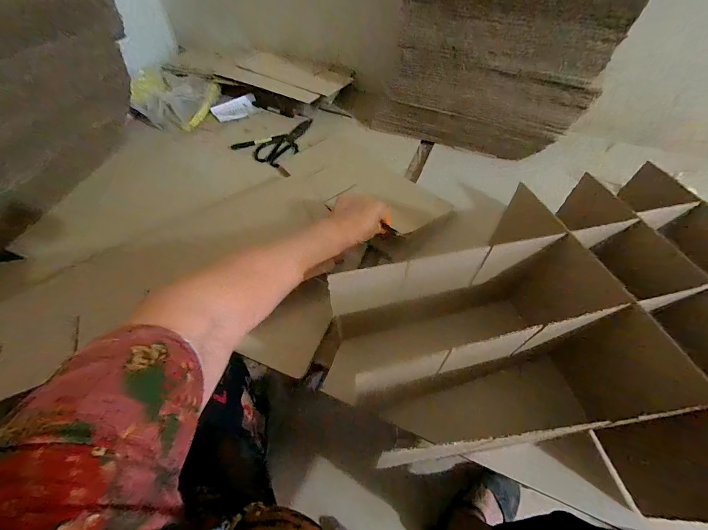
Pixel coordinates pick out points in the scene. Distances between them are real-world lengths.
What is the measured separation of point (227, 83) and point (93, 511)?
95.0 cm

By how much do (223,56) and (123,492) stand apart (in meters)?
1.037

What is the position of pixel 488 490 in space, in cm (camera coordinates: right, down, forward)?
(28.4, 47.8, 63.8)

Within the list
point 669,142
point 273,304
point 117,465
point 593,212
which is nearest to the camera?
point 117,465

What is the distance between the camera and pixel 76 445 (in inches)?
5.65

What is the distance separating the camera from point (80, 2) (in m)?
0.507

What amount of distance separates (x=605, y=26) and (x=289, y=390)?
96.4 cm

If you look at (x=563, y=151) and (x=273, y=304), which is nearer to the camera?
(x=273, y=304)

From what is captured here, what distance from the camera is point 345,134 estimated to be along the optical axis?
0.759 meters

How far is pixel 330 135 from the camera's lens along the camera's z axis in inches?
29.69

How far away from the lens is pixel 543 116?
0.583 m

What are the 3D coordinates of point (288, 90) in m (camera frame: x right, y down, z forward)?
(-0.185, -0.490, 0.849)

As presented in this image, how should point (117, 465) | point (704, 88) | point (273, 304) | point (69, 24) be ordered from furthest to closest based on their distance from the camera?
point (704, 88) → point (69, 24) → point (273, 304) → point (117, 465)

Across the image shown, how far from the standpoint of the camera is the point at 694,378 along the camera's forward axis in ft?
0.871

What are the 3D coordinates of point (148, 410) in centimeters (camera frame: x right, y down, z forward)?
(-11.9, 8.4, 17.4)

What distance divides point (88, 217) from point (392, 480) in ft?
2.828

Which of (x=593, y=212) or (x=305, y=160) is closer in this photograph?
(x=593, y=212)

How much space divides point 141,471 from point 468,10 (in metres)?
0.737

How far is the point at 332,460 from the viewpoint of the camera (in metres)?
0.726

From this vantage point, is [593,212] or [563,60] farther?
[563,60]

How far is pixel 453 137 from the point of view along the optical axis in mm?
695

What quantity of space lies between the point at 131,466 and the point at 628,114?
38.74 inches

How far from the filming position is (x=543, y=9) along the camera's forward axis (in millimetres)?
491
